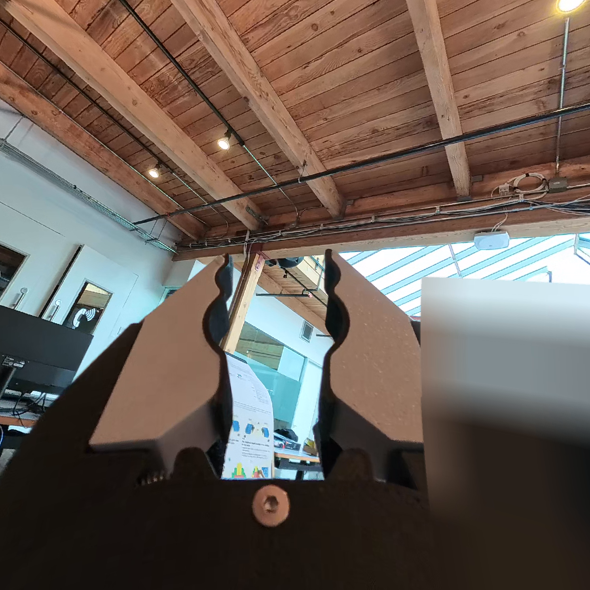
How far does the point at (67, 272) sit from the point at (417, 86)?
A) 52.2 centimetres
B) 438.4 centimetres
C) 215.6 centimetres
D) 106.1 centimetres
B

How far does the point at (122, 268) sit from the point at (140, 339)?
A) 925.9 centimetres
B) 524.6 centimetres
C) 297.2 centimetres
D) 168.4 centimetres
B

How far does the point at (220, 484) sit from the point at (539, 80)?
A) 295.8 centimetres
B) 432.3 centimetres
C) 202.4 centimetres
A

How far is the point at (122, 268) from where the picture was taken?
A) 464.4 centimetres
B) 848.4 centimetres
A

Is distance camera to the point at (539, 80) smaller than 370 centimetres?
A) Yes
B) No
A

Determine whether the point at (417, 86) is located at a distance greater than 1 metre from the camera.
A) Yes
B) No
A

